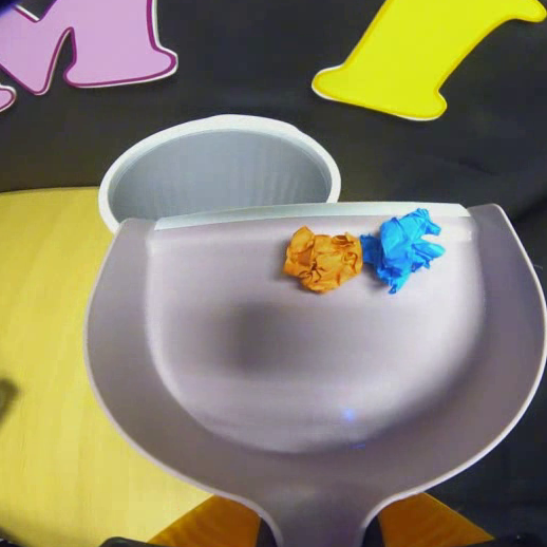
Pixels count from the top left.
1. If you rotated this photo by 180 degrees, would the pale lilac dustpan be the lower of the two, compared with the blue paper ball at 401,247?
no
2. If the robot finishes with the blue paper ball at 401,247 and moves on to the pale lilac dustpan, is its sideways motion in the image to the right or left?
left
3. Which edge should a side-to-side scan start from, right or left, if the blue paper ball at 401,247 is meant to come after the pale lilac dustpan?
left
